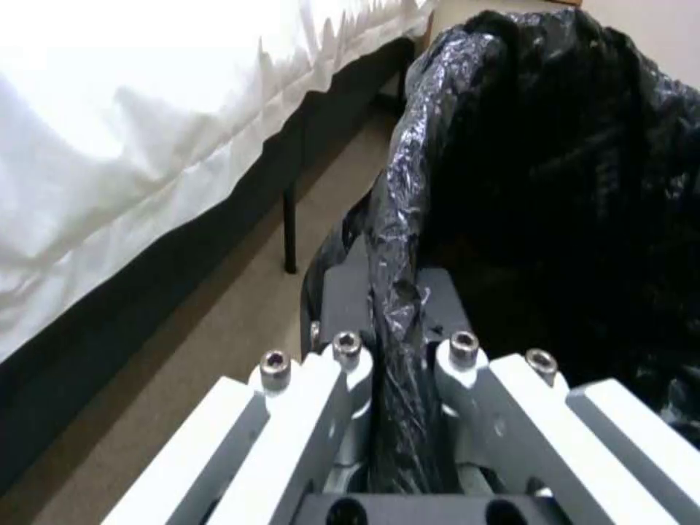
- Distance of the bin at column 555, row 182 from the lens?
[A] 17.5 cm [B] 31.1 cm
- A
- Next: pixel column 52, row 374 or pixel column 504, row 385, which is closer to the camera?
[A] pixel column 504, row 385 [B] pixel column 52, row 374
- A
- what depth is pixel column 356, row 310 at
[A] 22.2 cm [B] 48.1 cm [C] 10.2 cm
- C
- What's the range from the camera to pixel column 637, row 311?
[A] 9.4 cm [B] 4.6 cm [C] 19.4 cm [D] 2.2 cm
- C
